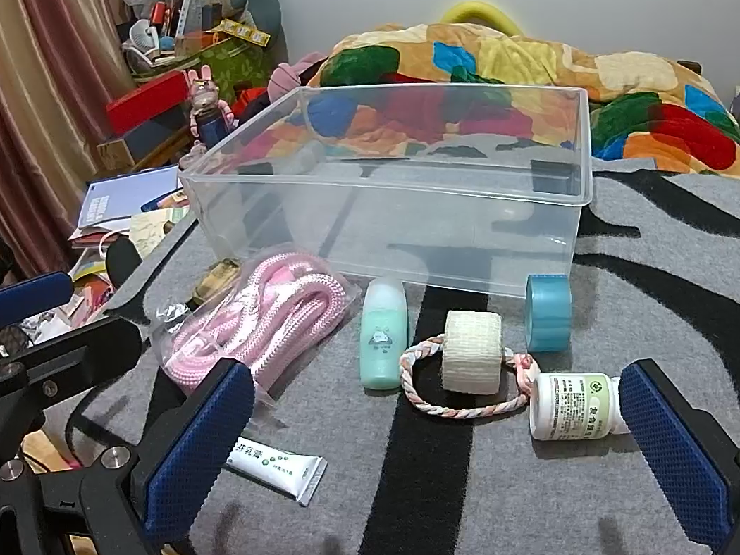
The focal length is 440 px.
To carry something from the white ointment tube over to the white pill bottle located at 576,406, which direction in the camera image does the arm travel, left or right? right
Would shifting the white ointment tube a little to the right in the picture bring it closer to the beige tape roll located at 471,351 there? yes
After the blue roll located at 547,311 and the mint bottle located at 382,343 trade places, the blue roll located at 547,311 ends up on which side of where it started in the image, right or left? left
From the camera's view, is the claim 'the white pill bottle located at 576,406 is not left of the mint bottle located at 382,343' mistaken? no
